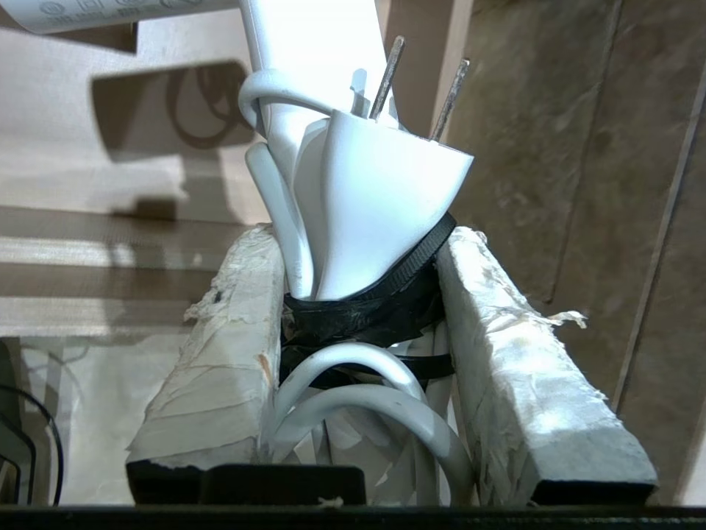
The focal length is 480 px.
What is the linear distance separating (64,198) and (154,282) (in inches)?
5.14

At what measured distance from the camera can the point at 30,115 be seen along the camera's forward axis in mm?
367

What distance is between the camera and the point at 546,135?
17.52 inches

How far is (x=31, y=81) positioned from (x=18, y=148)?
5.5 centimetres

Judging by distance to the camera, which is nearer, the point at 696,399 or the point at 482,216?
the point at 696,399

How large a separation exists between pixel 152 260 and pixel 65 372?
43.7cm

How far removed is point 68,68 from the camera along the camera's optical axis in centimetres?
37.1

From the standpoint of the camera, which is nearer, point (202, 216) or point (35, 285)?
point (35, 285)

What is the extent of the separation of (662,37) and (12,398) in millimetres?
716

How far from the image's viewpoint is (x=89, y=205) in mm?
402

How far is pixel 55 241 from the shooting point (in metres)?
0.342

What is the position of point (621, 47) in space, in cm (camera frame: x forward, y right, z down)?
(38.0, 21.0, -17.0)

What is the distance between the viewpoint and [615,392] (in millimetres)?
381

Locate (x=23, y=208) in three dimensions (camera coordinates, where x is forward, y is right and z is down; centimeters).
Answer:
(37.8, -27.8, -4.7)

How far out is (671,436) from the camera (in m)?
0.343

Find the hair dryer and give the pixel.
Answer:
(357, 191)

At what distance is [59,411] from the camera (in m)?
0.677
